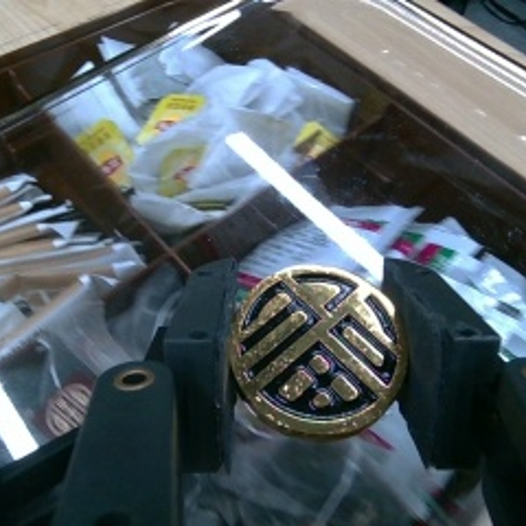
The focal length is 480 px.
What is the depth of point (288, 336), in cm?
8.7
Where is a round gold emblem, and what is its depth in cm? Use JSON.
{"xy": [318, 358], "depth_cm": 8.4}
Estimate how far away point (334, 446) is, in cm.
14.0
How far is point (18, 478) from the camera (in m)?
0.06
